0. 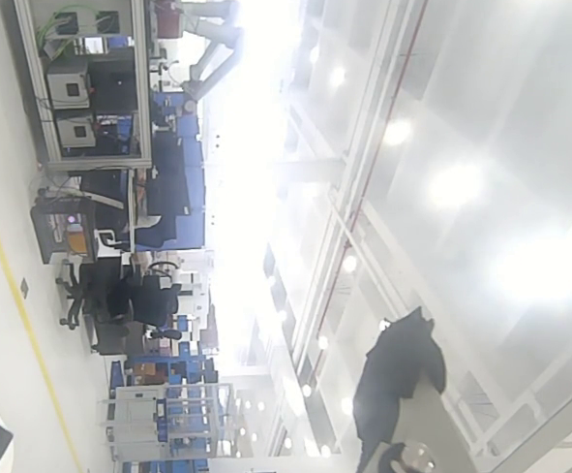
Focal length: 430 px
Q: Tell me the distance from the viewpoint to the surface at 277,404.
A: It's roughly 7.02 m from the lens.
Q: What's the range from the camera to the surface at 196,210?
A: That's 3.87 m.
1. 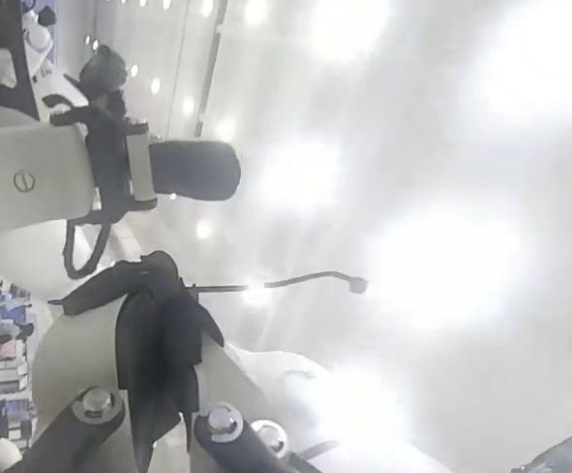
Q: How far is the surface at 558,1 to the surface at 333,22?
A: Roughly 1.86 m in a straight line.
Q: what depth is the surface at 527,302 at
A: That's 3.77 m.
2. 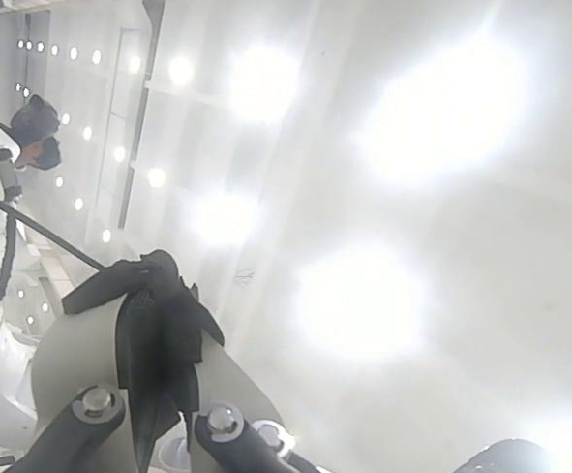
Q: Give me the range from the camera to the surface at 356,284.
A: About 4.33 m.
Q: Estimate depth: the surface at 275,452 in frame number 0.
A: That's 6.90 m.
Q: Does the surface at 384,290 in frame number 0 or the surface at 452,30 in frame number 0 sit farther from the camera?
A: It would be the surface at 384,290 in frame number 0.
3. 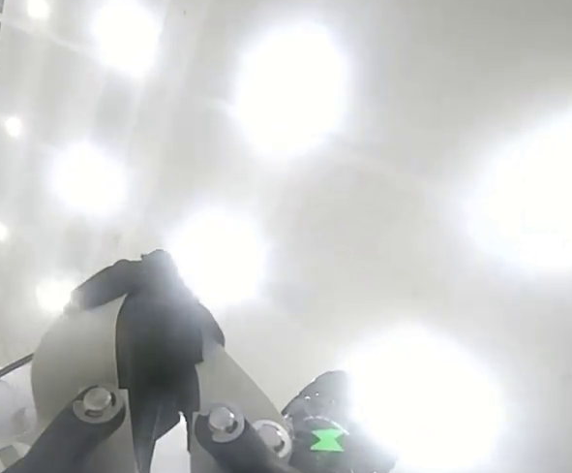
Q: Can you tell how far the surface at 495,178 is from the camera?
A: Roughly 3.88 m from the viewpoint.
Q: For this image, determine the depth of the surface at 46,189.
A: I'd estimate 4.84 m.
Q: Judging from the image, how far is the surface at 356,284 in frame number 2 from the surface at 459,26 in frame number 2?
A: roughly 2.19 m
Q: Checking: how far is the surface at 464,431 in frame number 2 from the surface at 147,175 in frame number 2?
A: 4.82 m
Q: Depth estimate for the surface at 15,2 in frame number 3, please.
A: 4.96 m.
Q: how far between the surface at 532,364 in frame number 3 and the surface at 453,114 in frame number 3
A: About 2.07 m.
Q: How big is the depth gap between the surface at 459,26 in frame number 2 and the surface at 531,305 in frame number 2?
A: 0.69 m farther.
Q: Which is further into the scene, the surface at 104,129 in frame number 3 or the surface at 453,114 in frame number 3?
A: That would be the surface at 104,129 in frame number 3.
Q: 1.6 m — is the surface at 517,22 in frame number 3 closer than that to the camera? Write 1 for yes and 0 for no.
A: 0
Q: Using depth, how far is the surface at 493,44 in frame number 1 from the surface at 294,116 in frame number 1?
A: Best guess: 1.84 m.
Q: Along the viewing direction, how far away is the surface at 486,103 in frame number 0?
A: Its depth is about 4.88 m.
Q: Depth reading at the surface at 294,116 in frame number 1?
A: 5.28 m.
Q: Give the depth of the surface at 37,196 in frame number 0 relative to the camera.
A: Roughly 2.80 m from the viewpoint.
